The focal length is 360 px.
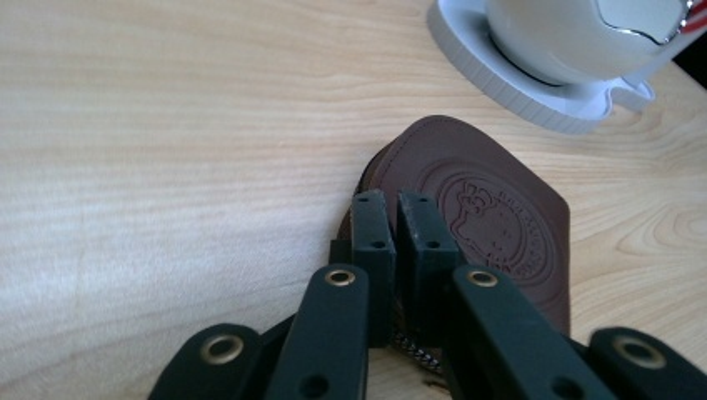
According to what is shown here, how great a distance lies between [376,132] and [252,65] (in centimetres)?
6.9

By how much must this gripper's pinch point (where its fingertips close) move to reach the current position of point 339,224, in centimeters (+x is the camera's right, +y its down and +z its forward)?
(-1.5, 0.2, 3.2)

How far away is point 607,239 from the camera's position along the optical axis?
0.211 meters

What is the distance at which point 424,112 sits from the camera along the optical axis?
21.3 centimetres

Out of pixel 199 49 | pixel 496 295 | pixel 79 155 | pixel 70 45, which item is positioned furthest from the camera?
pixel 199 49

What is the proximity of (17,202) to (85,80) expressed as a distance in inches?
2.21

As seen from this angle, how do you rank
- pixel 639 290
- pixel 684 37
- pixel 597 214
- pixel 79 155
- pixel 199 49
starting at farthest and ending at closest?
1. pixel 684 37
2. pixel 597 214
3. pixel 639 290
4. pixel 199 49
5. pixel 79 155

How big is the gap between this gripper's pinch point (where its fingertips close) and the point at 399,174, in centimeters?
3.7

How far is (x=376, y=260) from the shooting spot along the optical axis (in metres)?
0.078

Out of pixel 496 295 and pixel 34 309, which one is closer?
pixel 496 295

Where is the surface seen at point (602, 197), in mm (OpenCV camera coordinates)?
(164, -2, 236)

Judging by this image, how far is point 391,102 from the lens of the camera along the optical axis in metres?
0.206

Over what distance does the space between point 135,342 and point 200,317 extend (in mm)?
17

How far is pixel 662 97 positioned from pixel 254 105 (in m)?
0.489

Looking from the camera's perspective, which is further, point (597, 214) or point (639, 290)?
point (597, 214)

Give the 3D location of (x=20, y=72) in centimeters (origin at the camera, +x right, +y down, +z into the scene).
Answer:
(-11.9, -4.6, 12.9)

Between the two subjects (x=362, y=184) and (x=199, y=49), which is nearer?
(x=362, y=184)

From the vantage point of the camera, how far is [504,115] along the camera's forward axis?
24.8 cm

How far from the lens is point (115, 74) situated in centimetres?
14.4

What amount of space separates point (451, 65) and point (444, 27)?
1.22 inches

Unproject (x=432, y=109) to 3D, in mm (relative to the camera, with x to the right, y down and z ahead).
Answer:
(48, -55, 219)

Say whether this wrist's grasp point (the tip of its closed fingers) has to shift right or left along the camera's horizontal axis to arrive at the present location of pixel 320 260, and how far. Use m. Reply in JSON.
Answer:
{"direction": "left", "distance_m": 0.022}

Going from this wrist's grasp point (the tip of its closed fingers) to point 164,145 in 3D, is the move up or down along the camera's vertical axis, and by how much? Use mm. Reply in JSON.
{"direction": "up", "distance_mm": 28}

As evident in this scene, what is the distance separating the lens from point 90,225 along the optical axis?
11.0 cm

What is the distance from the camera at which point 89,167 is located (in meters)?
0.119

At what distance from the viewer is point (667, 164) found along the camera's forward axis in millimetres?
310
